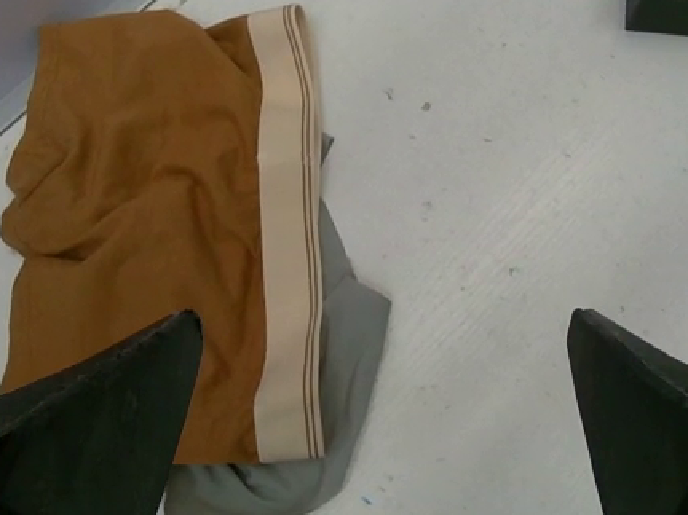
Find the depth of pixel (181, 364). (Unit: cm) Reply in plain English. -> Pixel (181, 364) lies at roughly 14.0 cm from the camera.
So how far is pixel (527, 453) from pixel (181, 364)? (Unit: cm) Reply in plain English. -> The vector from pixel (527, 453) to pixel (181, 364) has a length of 27.2 cm.
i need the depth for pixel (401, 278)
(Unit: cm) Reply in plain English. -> Looking through the camera, pixel (401, 278) is about 39.0 cm away.
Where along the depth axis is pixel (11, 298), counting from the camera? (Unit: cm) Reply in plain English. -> Looking through the camera, pixel (11, 298) is about 40.8 cm away.
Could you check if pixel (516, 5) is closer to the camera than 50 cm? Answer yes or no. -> Yes.
